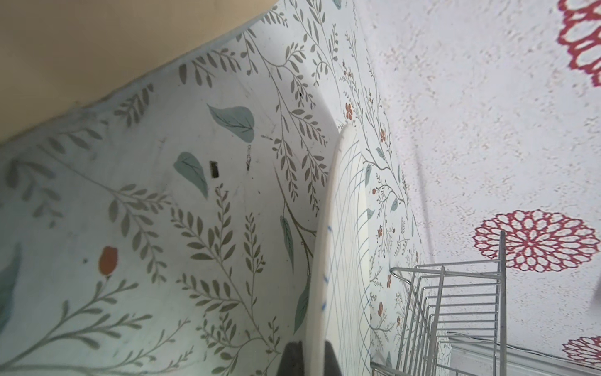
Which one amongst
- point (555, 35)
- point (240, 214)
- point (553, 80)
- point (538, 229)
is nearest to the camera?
point (240, 214)

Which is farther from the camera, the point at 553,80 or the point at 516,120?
the point at 516,120

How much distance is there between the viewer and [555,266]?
485 millimetres

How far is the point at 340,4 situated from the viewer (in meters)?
0.261

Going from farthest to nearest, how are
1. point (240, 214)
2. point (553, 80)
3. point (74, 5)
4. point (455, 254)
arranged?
point (455, 254)
point (553, 80)
point (240, 214)
point (74, 5)

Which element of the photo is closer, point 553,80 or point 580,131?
point 553,80

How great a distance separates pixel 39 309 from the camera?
90 mm

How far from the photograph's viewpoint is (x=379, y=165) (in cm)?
33.3

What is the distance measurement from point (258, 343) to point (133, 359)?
0.072m

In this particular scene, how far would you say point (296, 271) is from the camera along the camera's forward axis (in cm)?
19.6

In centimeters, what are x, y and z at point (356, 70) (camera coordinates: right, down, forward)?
(5.7, -11.1, 28.5)

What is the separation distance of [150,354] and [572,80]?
433 mm

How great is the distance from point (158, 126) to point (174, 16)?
4.8cm

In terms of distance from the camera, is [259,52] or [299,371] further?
[259,52]

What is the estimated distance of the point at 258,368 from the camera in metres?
0.164

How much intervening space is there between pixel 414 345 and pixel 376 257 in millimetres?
224

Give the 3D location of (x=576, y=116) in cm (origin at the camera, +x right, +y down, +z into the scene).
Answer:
(31.9, -7.7, 31.5)

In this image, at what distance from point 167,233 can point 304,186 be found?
0.344 feet

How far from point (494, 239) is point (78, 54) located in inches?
24.02

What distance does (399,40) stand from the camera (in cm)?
33.6

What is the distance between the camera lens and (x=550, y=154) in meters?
0.356

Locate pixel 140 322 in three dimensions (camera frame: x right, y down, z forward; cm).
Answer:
(-6.4, 5.1, 11.3)

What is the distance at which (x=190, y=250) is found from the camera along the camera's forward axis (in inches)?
5.15
